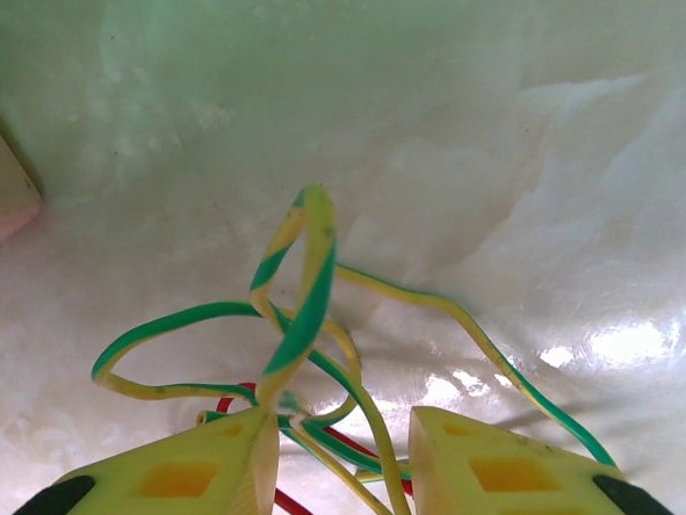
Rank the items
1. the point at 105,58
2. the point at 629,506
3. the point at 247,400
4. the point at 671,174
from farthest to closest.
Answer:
1. the point at 247,400
2. the point at 105,58
3. the point at 671,174
4. the point at 629,506

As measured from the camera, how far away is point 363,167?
107 millimetres

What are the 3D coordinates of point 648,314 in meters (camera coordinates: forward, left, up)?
(0.103, -0.069, -0.013)

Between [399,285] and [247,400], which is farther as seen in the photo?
[247,400]

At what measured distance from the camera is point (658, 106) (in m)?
0.090

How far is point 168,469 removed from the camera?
0.072 meters

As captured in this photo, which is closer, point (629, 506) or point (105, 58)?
point (629, 506)

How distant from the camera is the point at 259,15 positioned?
0.102 meters

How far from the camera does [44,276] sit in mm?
141

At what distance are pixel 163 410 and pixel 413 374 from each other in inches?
3.27

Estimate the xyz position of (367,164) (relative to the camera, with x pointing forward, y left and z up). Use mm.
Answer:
(107, -6, 22)

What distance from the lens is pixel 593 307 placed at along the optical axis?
0.105 metres

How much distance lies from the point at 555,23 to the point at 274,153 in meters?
0.066

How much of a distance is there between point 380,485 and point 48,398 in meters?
0.118

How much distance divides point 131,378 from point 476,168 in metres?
0.122

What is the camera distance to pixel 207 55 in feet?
0.352

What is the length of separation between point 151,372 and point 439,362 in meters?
0.089

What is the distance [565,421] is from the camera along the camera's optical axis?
115mm

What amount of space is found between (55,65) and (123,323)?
0.074m

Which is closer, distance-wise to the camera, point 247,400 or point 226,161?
point 226,161

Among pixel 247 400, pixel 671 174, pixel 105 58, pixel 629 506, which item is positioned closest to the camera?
pixel 629 506

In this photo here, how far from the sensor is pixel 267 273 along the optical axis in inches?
4.74

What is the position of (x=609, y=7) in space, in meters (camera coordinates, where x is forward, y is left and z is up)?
(0.087, -0.051, 0.048)
